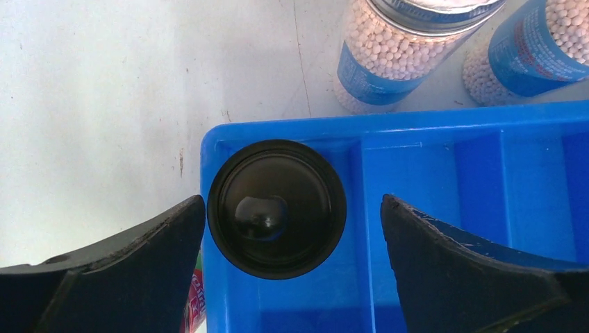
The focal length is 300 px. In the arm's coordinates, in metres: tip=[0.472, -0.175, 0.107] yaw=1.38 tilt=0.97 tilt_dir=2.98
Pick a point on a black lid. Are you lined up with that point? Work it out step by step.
Black lid: pixel (276, 195)
Going straight down, the gripper lands at: (292, 203)
Gap right in the image ≈ -0.005 m
Gap up in the image ≈ 0.004 m
Image right, in the arm's axes = (cos(yaw), sin(yaw)) = (cos(1.38), sin(1.38)) = (0.190, 0.982)
Image up, in the arm's axes = (-sin(yaw), cos(yaw)) = (-0.982, 0.190)
Move = gap right × image right + gap up × image up = -0.005 × (0.190, 0.982) + 0.004 × (-0.982, 0.190) = (-0.005, -0.004) m
New position = tip + move = (0.472, -0.175) + (-0.005, -0.004) = (0.467, -0.179) m
Distance to move = √((-0.005)² + (-0.004)²) = 0.006 m
Lined up (within 0.02 m)? 0.006 < 0.02, so yes
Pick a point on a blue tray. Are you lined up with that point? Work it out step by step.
Blue tray: pixel (485, 166)
Going straight down, the gripper lands at: (292, 203)
Gap right in the image ≈ 0.123 m
Gap up in the image ≈ 0.022 m
Image right, in the arm's axes = (cos(yaw), sin(yaw)) = (cos(1.38), sin(1.38)) = (0.190, 0.982)
Image up, in the arm's axes = (-sin(yaw), cos(yaw)) = (-0.982, 0.190)
Move = gap right × image right + gap up × image up = 0.123 × (0.190, 0.982) + 0.022 × (-0.982, 0.190) = (0.002, 0.125) m
New position = tip + move = (0.472, -0.175) + (0.002, 0.125) = (0.474, -0.050) m
Distance to move = √(0.002² + 0.125²) = 0.125 m
Lined up (within 0.02 m)? 0.125 ≥ 0.02, so no
